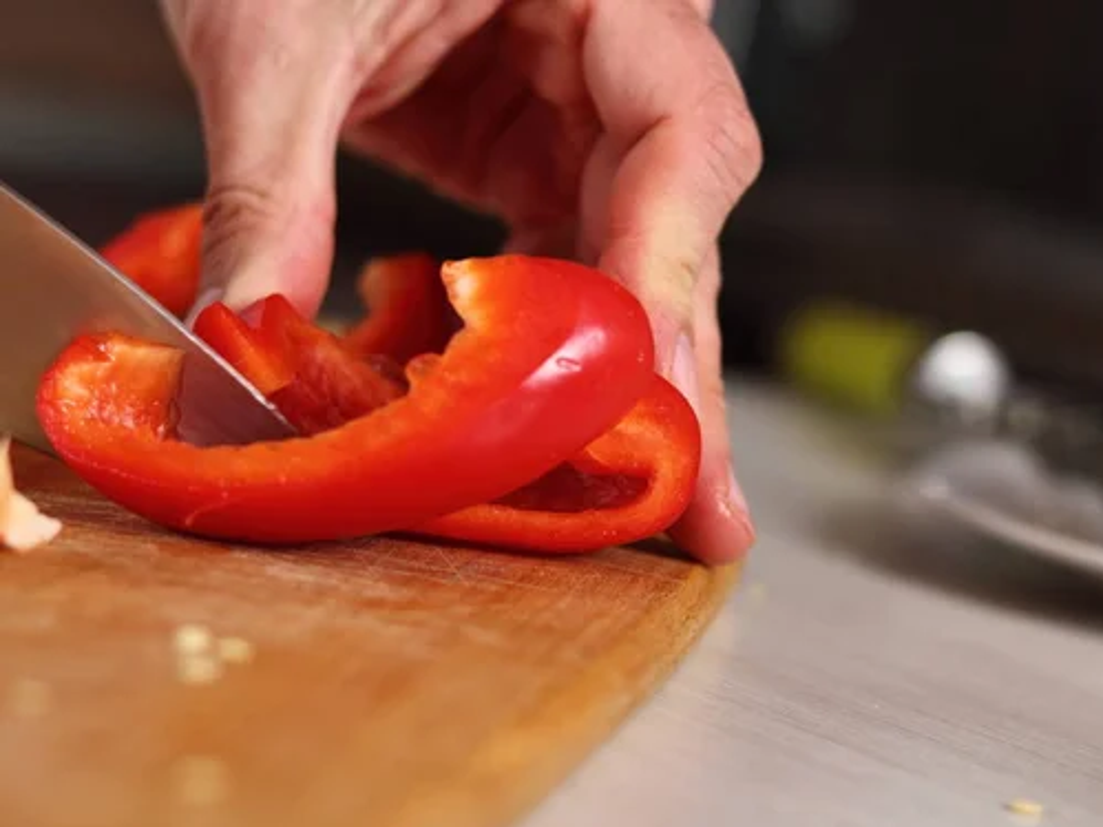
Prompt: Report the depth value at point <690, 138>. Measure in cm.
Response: I'd say 42 centimeters.

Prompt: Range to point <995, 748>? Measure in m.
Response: Looks like 0.36 meters.

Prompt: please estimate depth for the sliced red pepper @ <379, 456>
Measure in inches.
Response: Looks like 14 inches.

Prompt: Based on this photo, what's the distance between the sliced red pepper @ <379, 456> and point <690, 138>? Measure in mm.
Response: ~95 millimeters

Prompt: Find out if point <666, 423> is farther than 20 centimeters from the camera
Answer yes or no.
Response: Yes

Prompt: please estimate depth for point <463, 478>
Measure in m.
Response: It's about 0.35 meters away.

